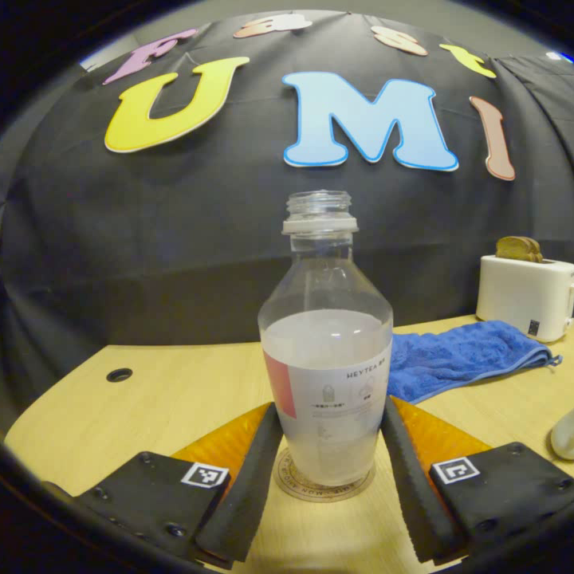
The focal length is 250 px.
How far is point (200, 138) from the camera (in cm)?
35.9
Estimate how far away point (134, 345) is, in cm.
44.0
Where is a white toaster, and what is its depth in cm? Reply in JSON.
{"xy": [525, 289], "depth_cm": 38.9}
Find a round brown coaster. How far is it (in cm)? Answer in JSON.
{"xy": [299, 481], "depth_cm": 14.5}
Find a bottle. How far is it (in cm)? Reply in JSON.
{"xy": [327, 313], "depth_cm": 9.5}
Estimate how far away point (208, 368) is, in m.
0.38
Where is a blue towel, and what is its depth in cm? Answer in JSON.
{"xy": [483, 349], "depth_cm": 34.4}
